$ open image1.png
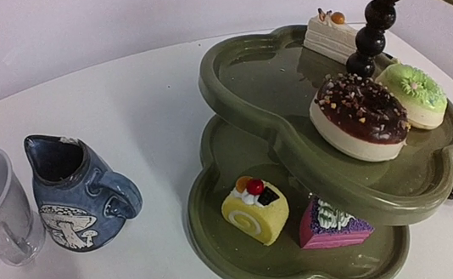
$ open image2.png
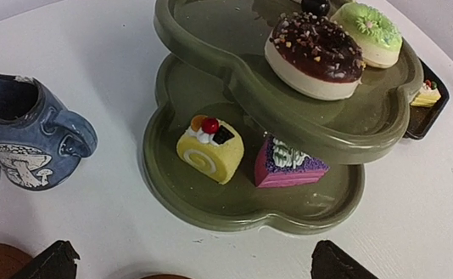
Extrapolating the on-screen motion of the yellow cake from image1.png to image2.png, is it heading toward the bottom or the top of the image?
The top
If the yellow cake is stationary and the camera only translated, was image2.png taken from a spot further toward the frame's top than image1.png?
No
